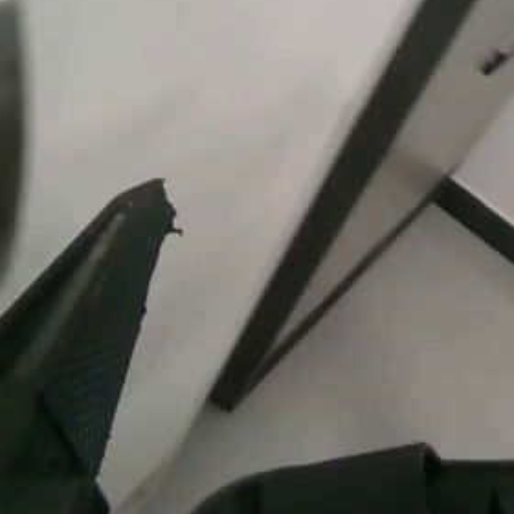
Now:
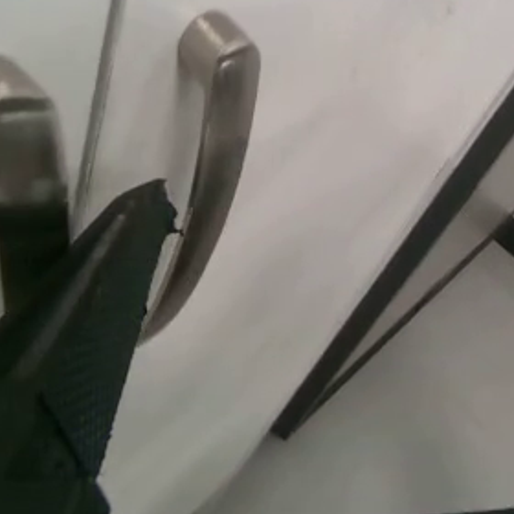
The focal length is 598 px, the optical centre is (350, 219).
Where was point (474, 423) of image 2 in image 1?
[421, 381]
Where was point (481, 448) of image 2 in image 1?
[429, 405]
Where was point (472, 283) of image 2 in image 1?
[414, 247]
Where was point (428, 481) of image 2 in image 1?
[378, 441]
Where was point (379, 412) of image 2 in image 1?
[325, 378]
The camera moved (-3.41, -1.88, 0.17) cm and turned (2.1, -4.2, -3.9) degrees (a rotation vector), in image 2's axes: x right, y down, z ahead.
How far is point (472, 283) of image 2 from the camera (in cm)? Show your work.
Match in image 1: (414, 247)
Lens distortion: small
Corrected for the turn = (414, 247) rotated by (-2.1, 4.2, 3.9) degrees = (456, 275)
Shift in x = 456 - 472 = -16 px
Pixels from centre = 456 - 350 = 106 px
Depth = (focal length × move right - pixels from centre × move ahead) / shift = (598 × (-3.41) - 106 × 0.17) / (-16) = (-2039.18 - 18.02) / (-16) = -2057.2 / (-16) = 128.6 cm
